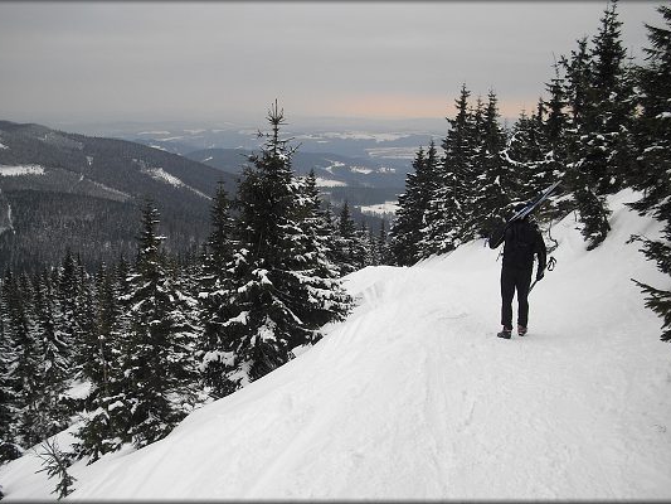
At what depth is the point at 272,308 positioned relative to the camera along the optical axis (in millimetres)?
13045

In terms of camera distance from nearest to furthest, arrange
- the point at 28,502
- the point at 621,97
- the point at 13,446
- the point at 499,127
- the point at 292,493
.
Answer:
the point at 292,493
the point at 28,502
the point at 621,97
the point at 13,446
the point at 499,127

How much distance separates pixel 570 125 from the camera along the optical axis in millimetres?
27157

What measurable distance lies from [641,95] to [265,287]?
536 inches

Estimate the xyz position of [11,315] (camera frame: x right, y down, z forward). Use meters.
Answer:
(-42.13, 8.27, 50.97)

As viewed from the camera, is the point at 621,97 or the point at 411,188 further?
the point at 411,188

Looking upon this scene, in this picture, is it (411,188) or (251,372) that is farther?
(411,188)

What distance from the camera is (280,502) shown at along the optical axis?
3281mm

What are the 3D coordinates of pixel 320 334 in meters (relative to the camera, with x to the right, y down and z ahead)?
(-0.53, 2.81, 13.77)

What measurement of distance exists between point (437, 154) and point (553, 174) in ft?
77.7

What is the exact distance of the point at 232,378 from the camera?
41.8ft

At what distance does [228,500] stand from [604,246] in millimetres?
14196

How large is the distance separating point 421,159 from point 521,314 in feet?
134

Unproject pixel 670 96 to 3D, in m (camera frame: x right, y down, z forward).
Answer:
(5.98, -2.79, 7.49)

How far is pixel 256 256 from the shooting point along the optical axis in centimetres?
1321

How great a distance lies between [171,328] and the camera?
14882 mm

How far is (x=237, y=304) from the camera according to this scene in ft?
42.8

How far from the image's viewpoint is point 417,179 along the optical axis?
152 ft

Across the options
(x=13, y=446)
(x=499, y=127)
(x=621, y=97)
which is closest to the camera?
(x=621, y=97)

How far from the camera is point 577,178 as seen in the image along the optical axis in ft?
56.3

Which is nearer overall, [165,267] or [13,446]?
[165,267]

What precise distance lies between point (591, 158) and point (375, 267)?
11.1 m

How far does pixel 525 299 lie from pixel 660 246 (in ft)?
6.82
